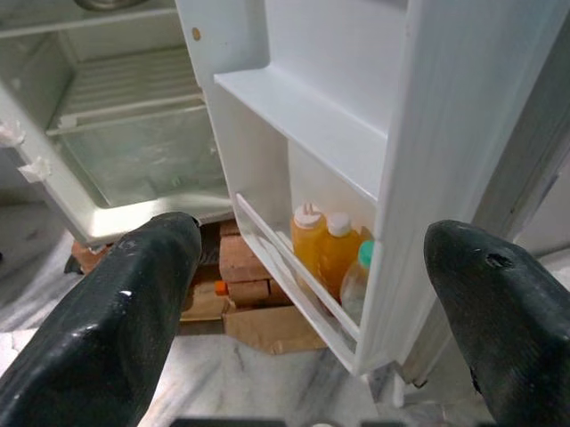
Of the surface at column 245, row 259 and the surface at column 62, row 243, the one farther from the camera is the surface at column 62, row 243.
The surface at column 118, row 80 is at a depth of 76 cm.
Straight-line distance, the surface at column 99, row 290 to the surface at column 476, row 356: 8 cm.
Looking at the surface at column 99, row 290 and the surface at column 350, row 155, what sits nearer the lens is the surface at column 99, row 290.
